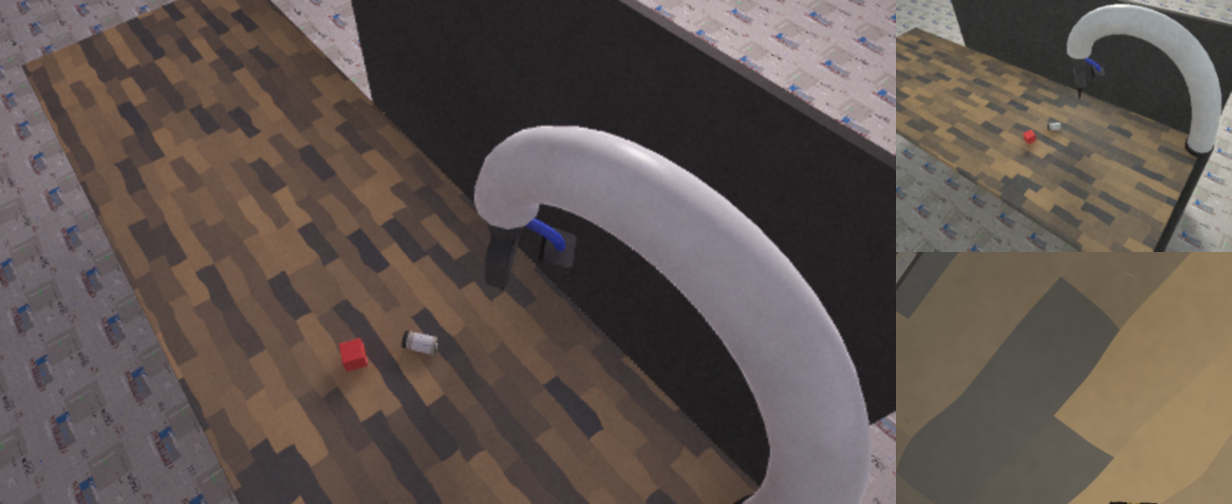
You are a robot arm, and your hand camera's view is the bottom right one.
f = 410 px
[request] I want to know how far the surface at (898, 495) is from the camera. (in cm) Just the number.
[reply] 17.1
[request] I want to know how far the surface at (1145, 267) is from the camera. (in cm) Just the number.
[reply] 13.5
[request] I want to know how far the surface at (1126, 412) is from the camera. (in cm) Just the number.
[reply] 15.3
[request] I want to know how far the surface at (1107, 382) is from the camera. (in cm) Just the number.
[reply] 14.9
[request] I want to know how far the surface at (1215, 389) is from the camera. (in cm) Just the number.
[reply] 14.7
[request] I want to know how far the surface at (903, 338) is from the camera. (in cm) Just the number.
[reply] 14.9
